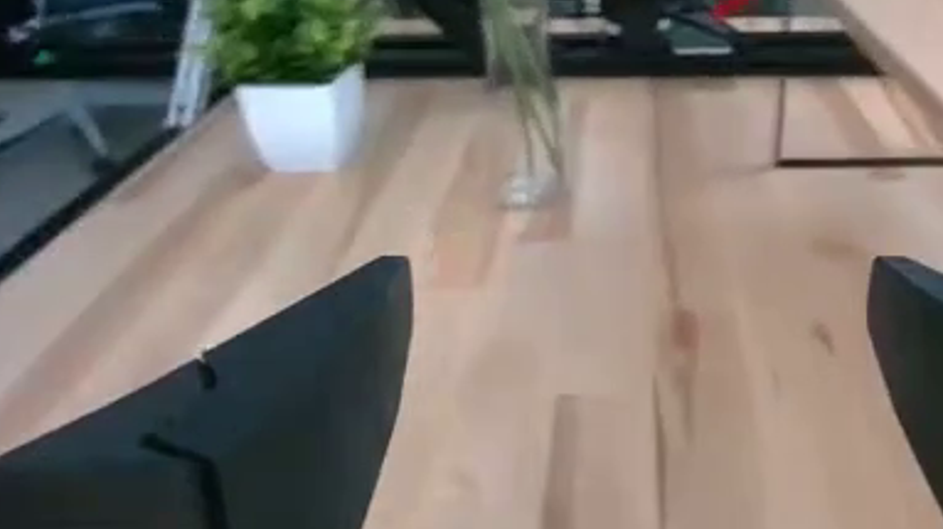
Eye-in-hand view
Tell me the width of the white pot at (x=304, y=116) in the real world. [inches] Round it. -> 3 inches
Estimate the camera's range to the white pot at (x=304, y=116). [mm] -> 535 millimeters
